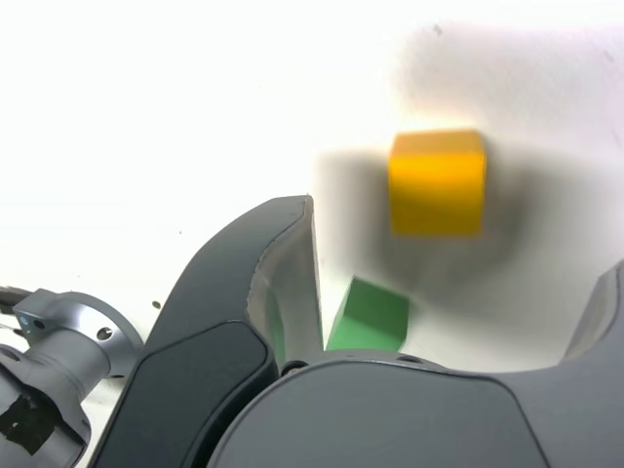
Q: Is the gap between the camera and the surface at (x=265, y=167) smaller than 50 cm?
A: yes
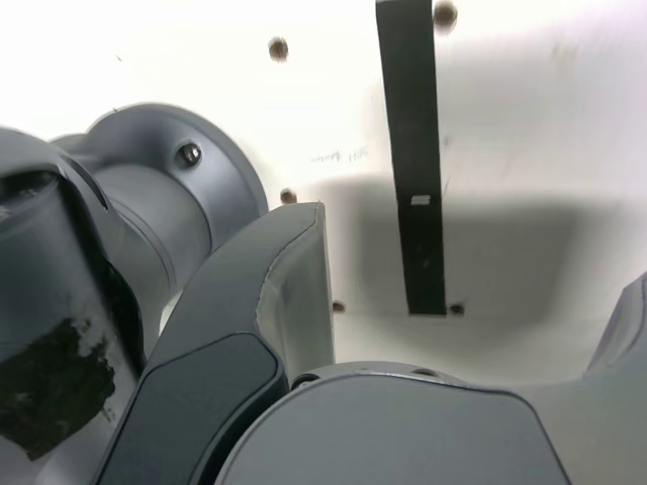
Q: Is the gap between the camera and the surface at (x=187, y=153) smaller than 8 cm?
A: no
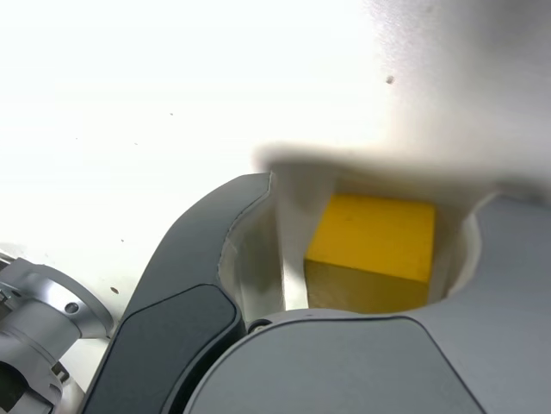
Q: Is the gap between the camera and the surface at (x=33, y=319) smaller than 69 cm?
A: yes
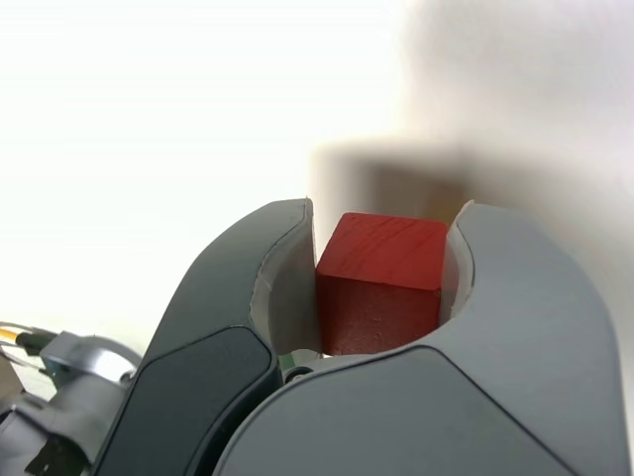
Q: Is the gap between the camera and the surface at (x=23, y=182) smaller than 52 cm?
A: yes
